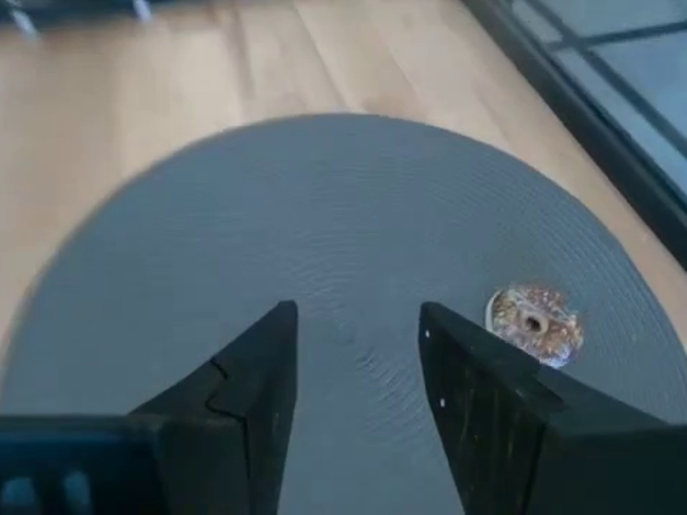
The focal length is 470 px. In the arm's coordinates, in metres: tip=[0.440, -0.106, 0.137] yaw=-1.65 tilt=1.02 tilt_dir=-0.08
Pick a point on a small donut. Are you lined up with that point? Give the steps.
Small donut: pixel (537, 306)
Where the gripper would land if it went straight down: (327, 477)
Offset right in the image ≈ 0.119 m
Offset up in the image ≈ 0.088 m
Image right, in the arm's axes = (cos(yaw), sin(yaw)) = (cos(-1.65), sin(-1.65)) = (-0.079, -0.997)
Image up, in the arm's axes = (-sin(yaw), cos(yaw)) = (0.997, -0.079)
Move = offset right × image right + offset up × image up = 0.119 × (-0.079, -0.997) + 0.088 × (0.997, -0.079) = (0.078, -0.126) m
Goal = tip + move = (0.440, -0.106) + (0.078, -0.126) = (0.518, -0.232) m
Length of the move = √(0.078² + (-0.126)²) = 0.148 m
Lined up (within 0.02 m)? 0.148 ≥ 0.02, so no
